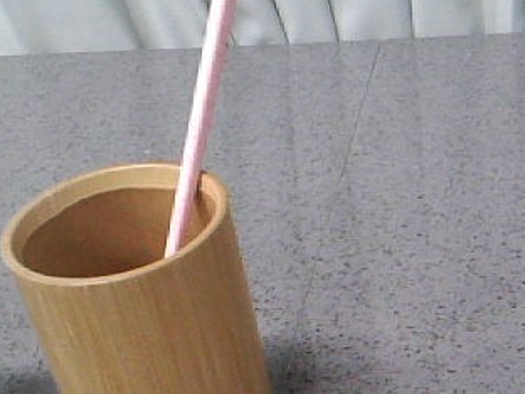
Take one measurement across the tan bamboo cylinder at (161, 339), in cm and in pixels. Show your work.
Physical size ≈ 7.7 cm
Opposite edges: (57, 384), (250, 301)
Size in the image = √((250 - 57)² + (384 - 301)²) = 210 px
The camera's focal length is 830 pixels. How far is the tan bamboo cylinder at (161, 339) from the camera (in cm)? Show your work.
Depth = focal length × physical size / size in the image = 830 × 7.7 / 210 = 30.4 cm
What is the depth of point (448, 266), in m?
0.475
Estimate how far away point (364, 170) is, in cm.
57.4
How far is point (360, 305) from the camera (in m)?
0.455
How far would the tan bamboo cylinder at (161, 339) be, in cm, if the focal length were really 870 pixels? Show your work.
Depth = focal length × physical size / size in the image = 870 × 7.7 / 210 = 31.9 cm
